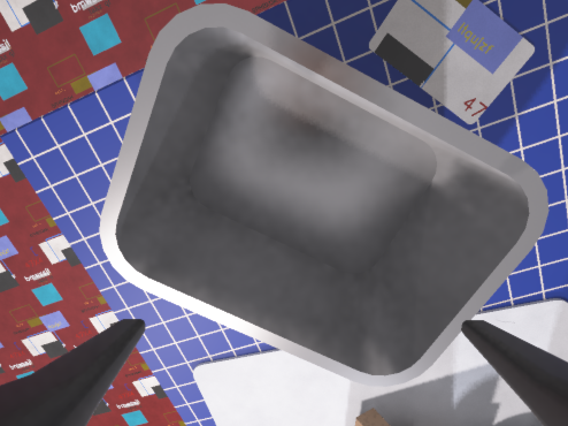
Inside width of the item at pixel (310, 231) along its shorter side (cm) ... 10.9
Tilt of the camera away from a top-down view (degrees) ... 20
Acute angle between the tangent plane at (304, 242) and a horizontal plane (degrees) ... 0
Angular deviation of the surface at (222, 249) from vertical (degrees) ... 0
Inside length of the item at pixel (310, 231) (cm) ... 15.2
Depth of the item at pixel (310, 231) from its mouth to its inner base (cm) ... 10.0
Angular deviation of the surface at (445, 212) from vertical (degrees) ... 0
